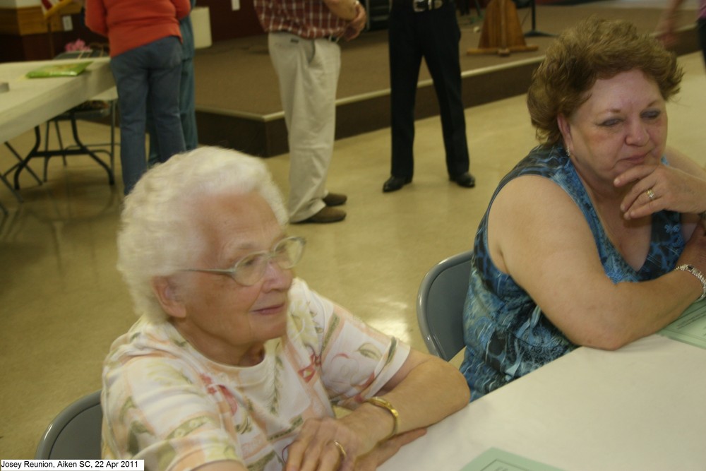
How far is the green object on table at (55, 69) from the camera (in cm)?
438.3
